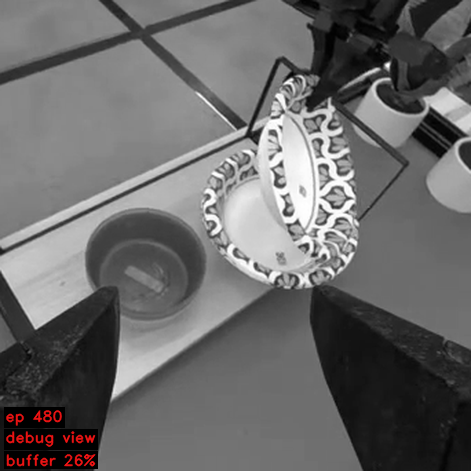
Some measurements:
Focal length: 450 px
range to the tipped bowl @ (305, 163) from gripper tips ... 440 mm
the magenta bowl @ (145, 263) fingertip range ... 361 mm
